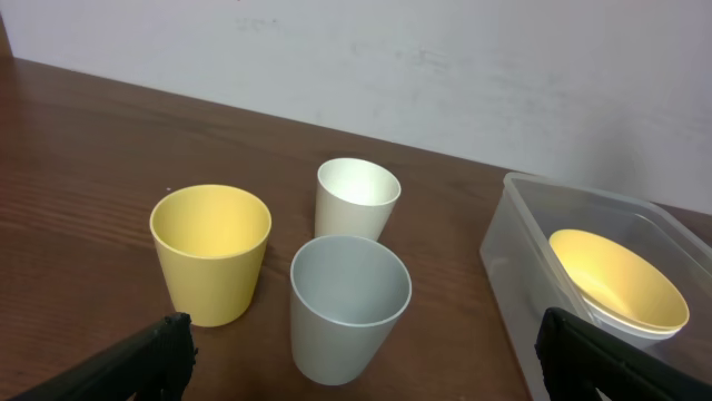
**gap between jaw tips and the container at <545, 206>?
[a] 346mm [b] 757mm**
[a] 346mm

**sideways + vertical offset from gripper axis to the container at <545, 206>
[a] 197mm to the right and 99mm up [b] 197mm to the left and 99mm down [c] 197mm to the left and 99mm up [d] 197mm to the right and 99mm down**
[d] 197mm to the right and 99mm down

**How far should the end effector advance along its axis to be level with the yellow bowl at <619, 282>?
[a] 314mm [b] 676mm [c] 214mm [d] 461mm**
[c] 214mm

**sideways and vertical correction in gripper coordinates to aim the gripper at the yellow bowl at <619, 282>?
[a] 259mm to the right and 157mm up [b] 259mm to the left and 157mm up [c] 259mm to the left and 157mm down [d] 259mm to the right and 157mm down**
[d] 259mm to the right and 157mm down

